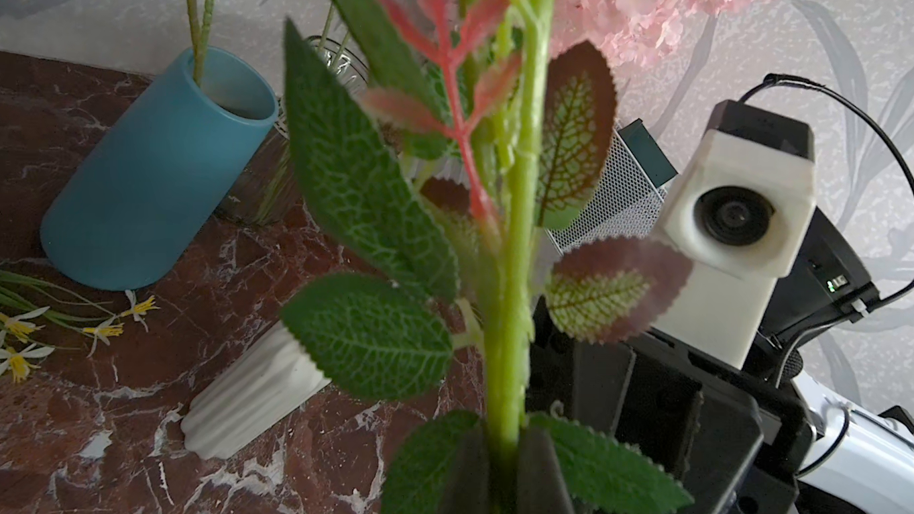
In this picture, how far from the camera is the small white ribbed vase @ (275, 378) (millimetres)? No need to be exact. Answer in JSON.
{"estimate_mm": 330}
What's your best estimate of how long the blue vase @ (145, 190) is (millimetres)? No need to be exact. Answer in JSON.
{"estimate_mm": 221}
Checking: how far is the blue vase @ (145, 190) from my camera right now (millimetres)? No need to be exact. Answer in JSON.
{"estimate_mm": 338}
